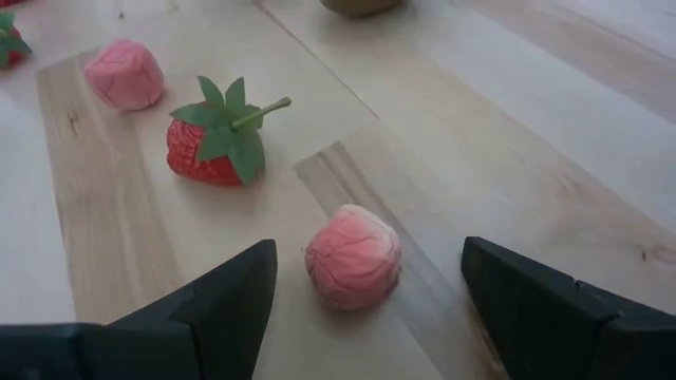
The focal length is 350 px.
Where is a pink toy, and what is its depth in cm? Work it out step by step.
Pixel: (125, 74)
Endpoints: (104, 101), (151, 54)
Size in pixels = √((151 − 104)² + (101 − 54)²) = 66 px
Actual size ≈ 3.1 cm
Distance from the camera = focal length × actual size ÷ size in pixels = 350 × 3.1 ÷ 66 = 16.4 cm
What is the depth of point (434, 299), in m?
0.108
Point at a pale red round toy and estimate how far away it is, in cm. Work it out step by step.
Pixel: (354, 257)
Endpoints: (322, 298), (387, 224)
Size in pixels = √((387 − 322)² + (298 − 224)²) = 98 px
Actual size ≈ 2.9 cm
Distance from the camera = focal length × actual size ÷ size in pixels = 350 × 2.9 ÷ 98 = 10.4 cm
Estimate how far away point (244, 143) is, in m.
0.128
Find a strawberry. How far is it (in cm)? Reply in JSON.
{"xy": [217, 149], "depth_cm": 11.9}
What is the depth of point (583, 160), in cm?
12.9
